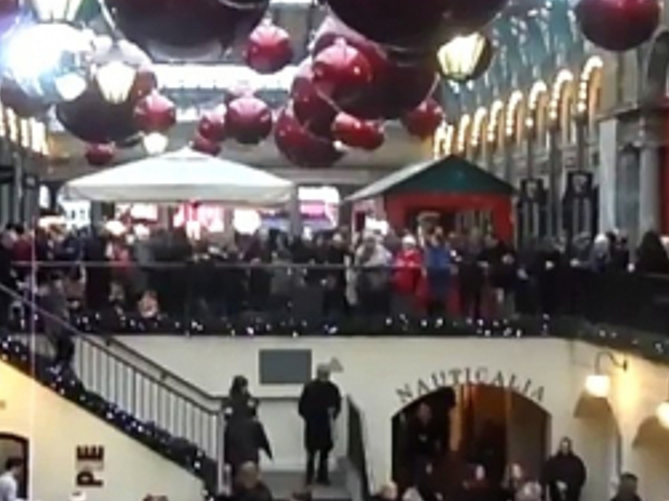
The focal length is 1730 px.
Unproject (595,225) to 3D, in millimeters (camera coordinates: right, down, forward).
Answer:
(5710, -557, 38123)

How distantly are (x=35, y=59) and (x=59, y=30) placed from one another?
4.19m

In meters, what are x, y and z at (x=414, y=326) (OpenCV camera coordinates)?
(1.14, 1.09, 24.86)

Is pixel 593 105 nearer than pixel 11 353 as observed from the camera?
No

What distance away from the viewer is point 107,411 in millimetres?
21259

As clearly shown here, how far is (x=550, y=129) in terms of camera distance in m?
42.9

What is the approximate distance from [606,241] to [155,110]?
21.4 ft

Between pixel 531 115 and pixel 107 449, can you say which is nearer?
pixel 107 449

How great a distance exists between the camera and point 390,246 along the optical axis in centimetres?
2649

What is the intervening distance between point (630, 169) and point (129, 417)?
16.4 m

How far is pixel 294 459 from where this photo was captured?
25487mm

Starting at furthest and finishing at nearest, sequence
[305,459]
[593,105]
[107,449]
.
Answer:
[593,105], [305,459], [107,449]

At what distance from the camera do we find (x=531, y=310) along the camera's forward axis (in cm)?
2502

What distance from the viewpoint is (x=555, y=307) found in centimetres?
2481

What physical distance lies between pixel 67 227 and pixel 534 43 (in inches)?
665

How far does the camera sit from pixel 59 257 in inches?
1005

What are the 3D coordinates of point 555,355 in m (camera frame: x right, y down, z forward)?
(3.15, 1.50, 24.82)

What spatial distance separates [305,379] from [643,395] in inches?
215

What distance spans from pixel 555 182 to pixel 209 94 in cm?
1963

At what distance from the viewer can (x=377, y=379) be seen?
24908mm

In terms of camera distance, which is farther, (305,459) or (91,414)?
(305,459)

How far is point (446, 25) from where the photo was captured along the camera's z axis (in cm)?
759

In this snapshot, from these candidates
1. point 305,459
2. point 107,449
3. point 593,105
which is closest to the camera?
point 107,449
